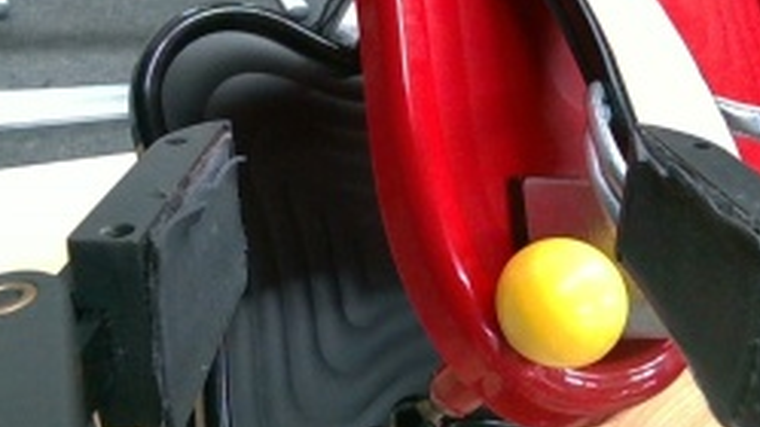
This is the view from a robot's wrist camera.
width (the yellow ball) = 3 cm
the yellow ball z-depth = 15 cm
